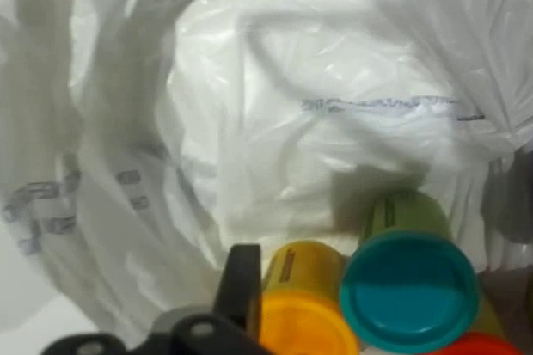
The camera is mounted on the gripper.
[request] To pass between the teal lid and the yellow cup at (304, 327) without going around either, which side of the teal lid should the fingers skim past, left or right?
[reply] left
[request] Working leftmost-first in the camera view, which should be grasped before the other, the yellow cup or the teal lid?
[reply] the yellow cup
